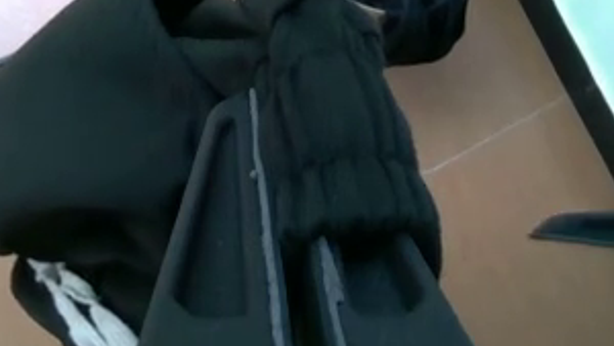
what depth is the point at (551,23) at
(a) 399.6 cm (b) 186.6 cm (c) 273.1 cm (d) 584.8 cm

b

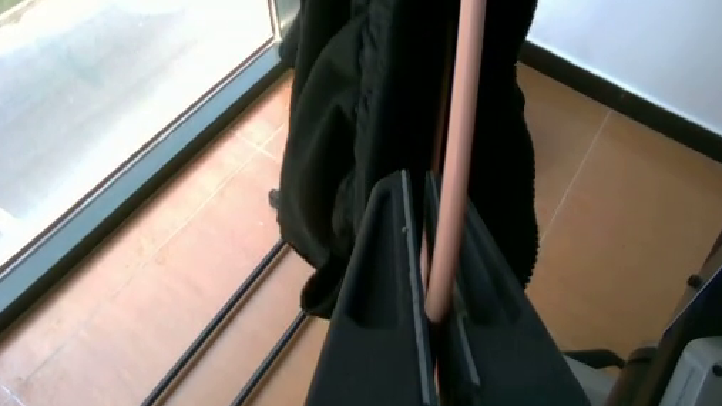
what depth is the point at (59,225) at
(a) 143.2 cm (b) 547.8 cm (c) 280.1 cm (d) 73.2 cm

a

